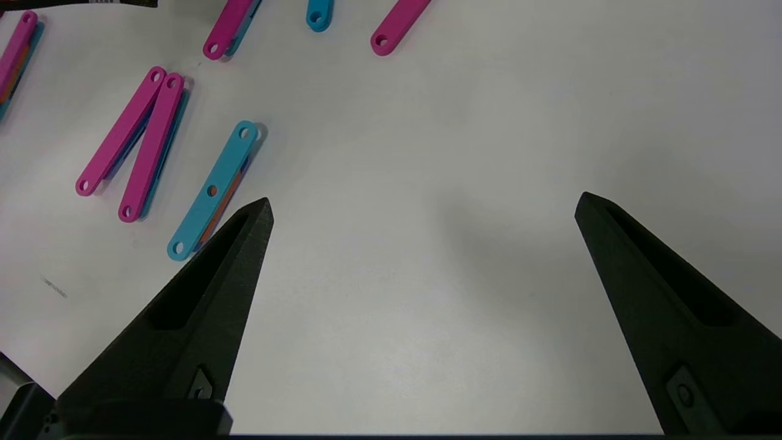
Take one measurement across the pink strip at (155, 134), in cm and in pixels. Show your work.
Real size ≈ 12.8 cm
Opposite edges: (126, 221), (177, 73)
Size in pixels = sqrt((177 - 126)^2 + (221 - 73)^2) = 157 px
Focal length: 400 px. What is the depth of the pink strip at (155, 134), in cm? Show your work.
Depth = focal length * real size / size in pixels = 400 * 12.8 / 157 = 32.6 cm
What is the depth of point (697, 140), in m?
0.227
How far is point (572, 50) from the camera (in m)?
0.255
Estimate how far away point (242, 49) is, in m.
0.329
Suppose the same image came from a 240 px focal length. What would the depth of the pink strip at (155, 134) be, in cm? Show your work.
Depth = focal length * real size / size in pixels = 240 * 12.8 / 157 = 19.6 cm
